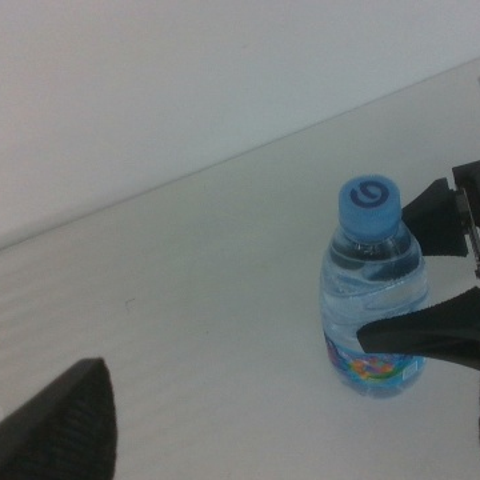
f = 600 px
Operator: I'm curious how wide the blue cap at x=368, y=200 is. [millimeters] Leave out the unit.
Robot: 30
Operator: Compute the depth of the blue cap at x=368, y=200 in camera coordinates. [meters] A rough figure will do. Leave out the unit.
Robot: 0.30
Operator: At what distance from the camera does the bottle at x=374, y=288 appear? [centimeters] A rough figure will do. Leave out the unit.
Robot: 32
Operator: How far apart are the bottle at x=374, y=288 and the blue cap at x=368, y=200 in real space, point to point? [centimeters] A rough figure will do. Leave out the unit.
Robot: 5
